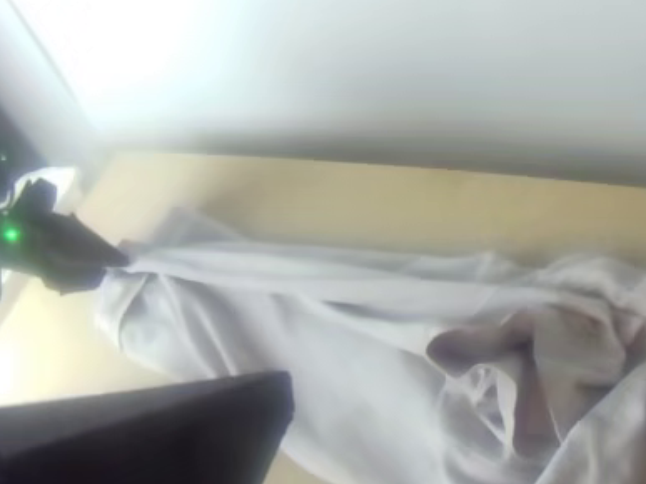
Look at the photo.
When the spot at (616, 104) and the spot at (214, 97) are compared by distance to the camera, the closer is the spot at (616, 104).
Measured in 3D, the distance from the spot at (459, 77) to the spot at (214, 97) is seventeen inches.
The camera depth at the spot at (633, 436) is ten inches.
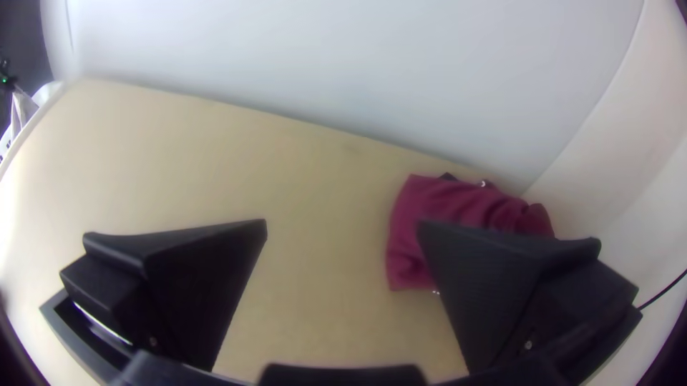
When the spot at (271, 88) and the maroon cloth at (447, 204) are compared by distance to the camera, the closer is the maroon cloth at (447, 204).
Measured in 3D, the distance from the maroon cloth at (447, 204) to the spot at (366, 312) is six inches.
The camera depth at the spot at (381, 43) is sixteen inches.
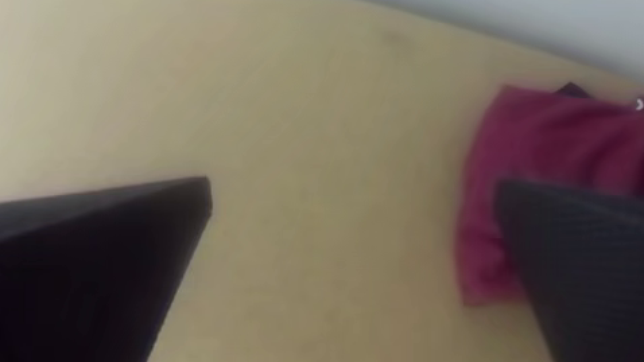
When the spot at (148, 319) and the maroon cloth at (573, 141) are compared by distance to the camera, the closer is the spot at (148, 319).
Measured in 3D, the distance from the maroon cloth at (573, 141) to the spot at (431, 314) is six inches.
The camera depth at the spot at (16, 143) is twelve inches.
